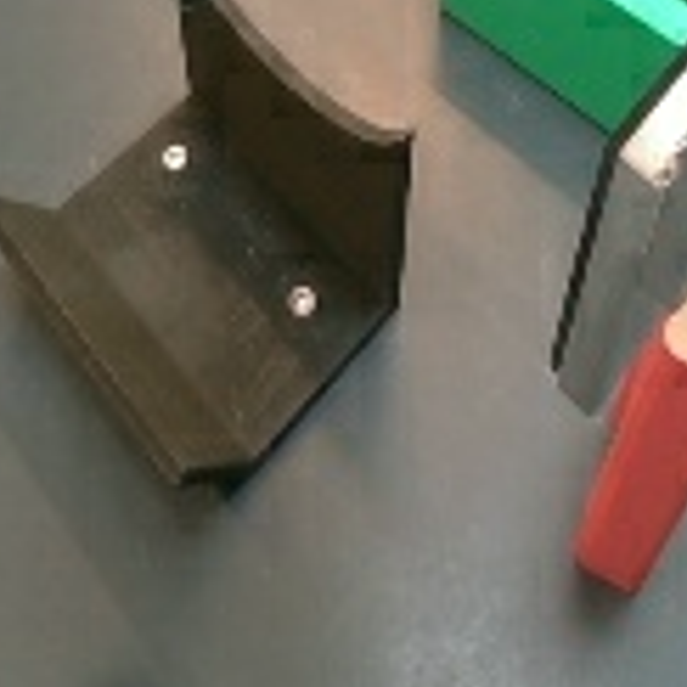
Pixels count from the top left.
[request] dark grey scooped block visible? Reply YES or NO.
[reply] YES
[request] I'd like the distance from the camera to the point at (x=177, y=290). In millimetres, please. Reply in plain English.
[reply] 338 mm from the camera.
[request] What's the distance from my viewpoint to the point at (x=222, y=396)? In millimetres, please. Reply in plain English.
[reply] About 319 mm from the camera.
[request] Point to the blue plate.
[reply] This image doesn't seem to have a blue plate in it.
